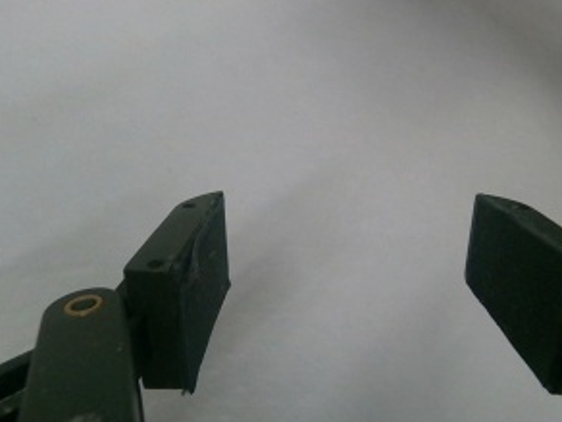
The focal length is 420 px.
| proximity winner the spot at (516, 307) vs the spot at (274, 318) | the spot at (516, 307) |
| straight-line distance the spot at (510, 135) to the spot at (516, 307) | 14.8 cm |
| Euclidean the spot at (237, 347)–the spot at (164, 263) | 7.0 cm |
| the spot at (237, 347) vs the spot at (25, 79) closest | the spot at (237, 347) |
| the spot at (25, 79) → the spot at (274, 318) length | 12.1 cm |
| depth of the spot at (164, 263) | 7.1 cm |
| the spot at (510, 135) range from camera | 20.1 cm |
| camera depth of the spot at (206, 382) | 12.5 cm |
